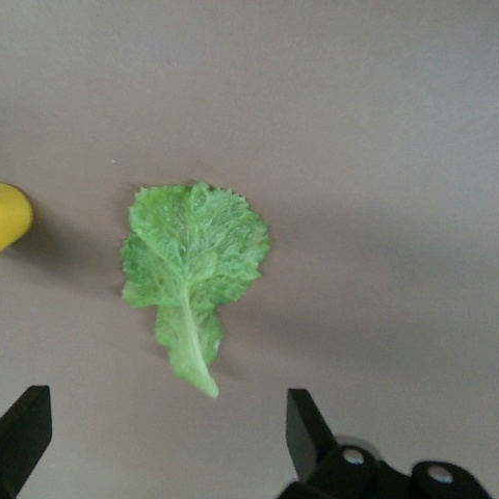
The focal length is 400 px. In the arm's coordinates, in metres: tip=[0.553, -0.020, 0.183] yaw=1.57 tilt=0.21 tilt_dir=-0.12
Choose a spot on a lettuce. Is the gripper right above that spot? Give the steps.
Lettuce: pixel (194, 248)
Where the gripper would land: (187, 263)
Gap right in the picture ≈ 0.006 m
Gap up in the picture ≈ 0.011 m
Picture right, in the arm's axes = (cos(yaw), sin(yaw)) = (cos(1.57), sin(1.57)) = (0.001, 1.000)
Picture up, in the arm's axes = (-sin(yaw), cos(yaw)) = (-1.000, 0.001)
Move = gap right × picture right + gap up × picture up = 0.006 × (0.001, 1.000) + 0.011 × (-1.000, 0.001) = (-0.011, 0.006) m
Goal = tip + move = (0.553, -0.020) + (-0.011, 0.006) = (0.542, -0.014) m
Distance to move = √((-0.011)² + 0.006²) = 0.013 m
Lined up (within 0.02 m)? 0.013 < 0.02, so yes
